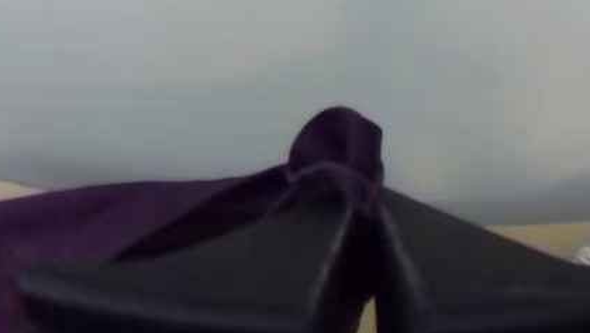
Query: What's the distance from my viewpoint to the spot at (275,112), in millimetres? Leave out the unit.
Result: 423
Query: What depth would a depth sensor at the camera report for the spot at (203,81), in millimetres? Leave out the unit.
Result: 409
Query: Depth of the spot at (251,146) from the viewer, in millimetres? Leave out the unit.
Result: 455
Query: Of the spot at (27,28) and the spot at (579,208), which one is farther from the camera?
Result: spot at (579,208)
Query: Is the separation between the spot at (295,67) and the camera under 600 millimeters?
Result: Yes.
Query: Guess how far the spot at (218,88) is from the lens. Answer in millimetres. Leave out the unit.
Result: 413
